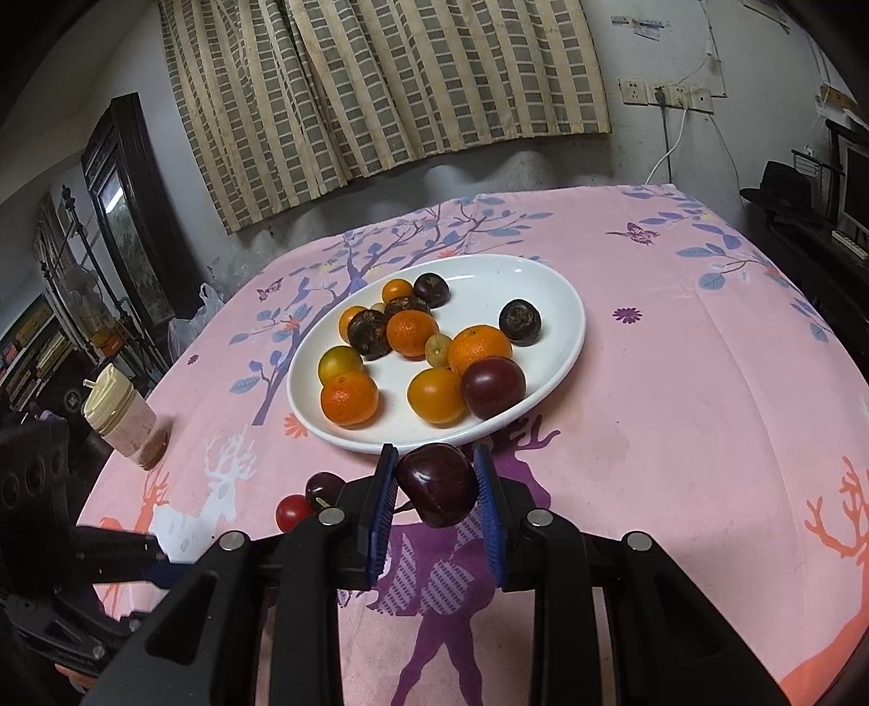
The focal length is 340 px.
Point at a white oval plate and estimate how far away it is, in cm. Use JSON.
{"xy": [484, 283], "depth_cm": 34.1}
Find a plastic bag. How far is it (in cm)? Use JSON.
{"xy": [182, 332], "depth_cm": 103.1}
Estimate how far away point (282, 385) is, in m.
0.322
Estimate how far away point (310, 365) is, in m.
0.299
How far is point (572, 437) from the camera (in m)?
0.191
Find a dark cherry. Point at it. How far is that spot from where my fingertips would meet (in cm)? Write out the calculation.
Where the fingertips would meet: pixel (439, 462), depth ≈ 12.9 cm
Dark cherry: pixel (435, 474), depth ≈ 10.4 cm
Ahead = object depth - fingertip depth = 10.4 - 12.9 = -2.5 cm
Right of the fingertips ≈ -0.1 cm
Down from the fingertips ≈ -0.3 cm
Straight-line distance = √(ahead² + right² + down²) = √((-2.5)² + (-0.1)² + (-0.3)²) = 2.5 cm
